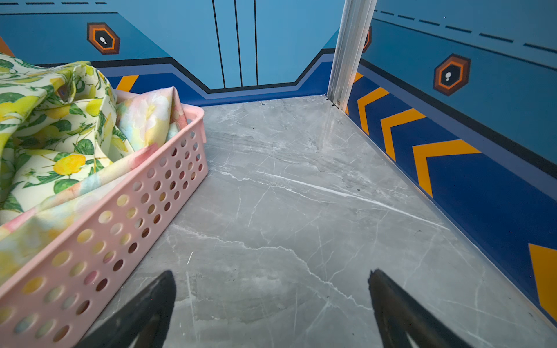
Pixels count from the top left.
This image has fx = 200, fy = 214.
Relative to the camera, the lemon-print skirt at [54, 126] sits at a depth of 20 cm.
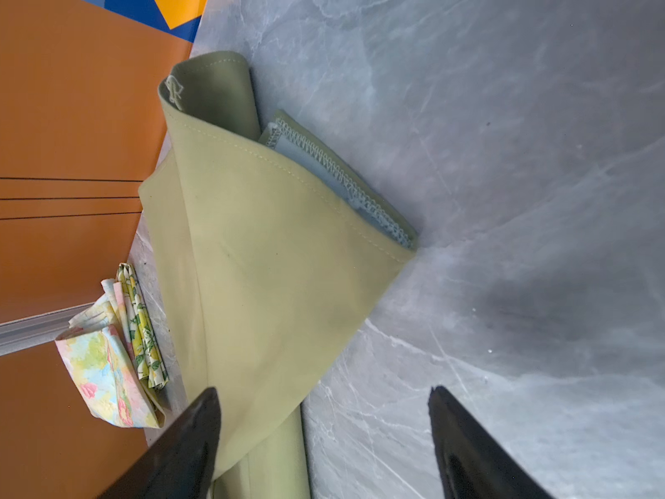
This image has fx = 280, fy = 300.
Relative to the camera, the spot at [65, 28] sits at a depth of 21 cm.
